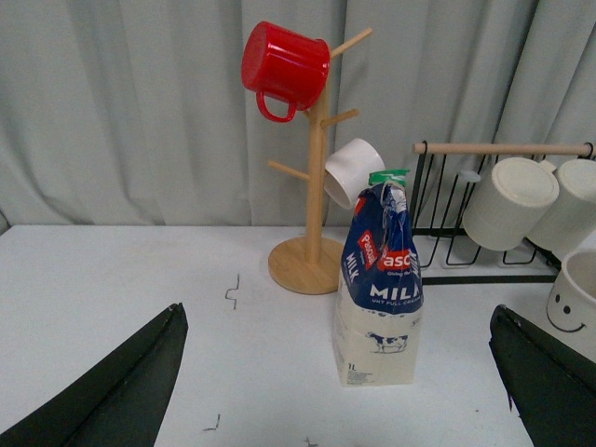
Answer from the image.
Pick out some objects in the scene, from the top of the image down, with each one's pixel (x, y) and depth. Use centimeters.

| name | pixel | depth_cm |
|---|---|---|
| red mug | [281, 63] | 35.6 |
| white cup | [348, 169] | 46.2 |
| black metal dish rack | [448, 198] | 58.4 |
| white cup | [508, 202] | 41.8 |
| white cup | [572, 217] | 43.8 |
| wooden mug tree | [309, 264] | 52.5 |
| white cup | [571, 304] | 33.9 |
| milk carton | [376, 334] | 32.5 |

